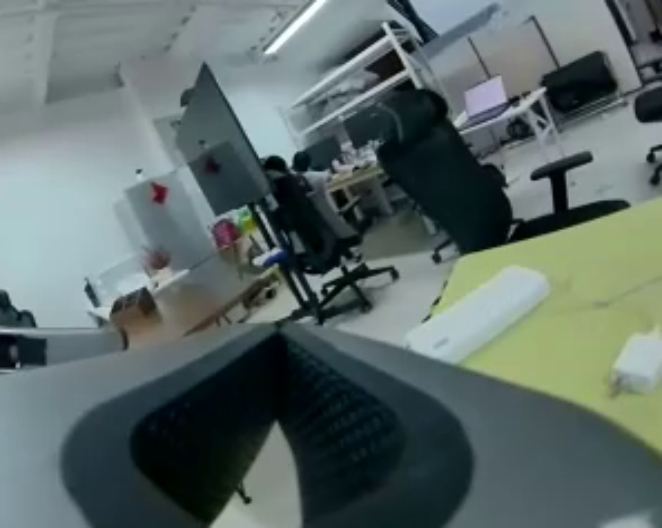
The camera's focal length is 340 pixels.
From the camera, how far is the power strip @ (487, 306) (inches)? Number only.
19.8
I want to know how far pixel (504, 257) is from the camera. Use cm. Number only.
64.3
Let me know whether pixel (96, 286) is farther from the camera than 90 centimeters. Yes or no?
yes
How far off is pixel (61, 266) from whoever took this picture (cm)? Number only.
236.2
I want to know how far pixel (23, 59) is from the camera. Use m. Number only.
1.689
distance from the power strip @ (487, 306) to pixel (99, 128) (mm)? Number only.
3419
